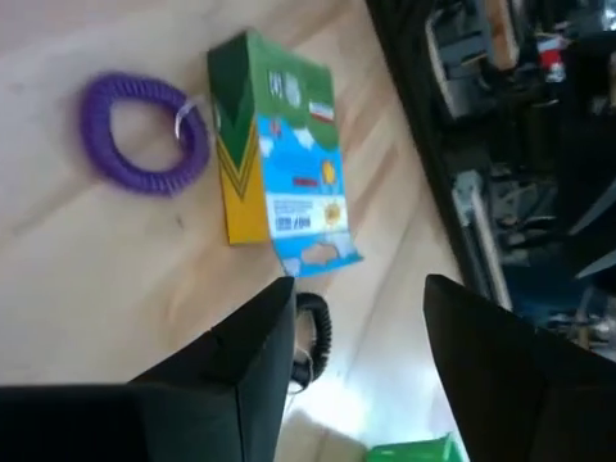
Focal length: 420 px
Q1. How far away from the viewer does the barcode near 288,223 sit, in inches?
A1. 7.7 in

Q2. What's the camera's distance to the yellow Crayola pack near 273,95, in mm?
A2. 199 mm

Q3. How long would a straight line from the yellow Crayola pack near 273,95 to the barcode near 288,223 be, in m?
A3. 0.062 m

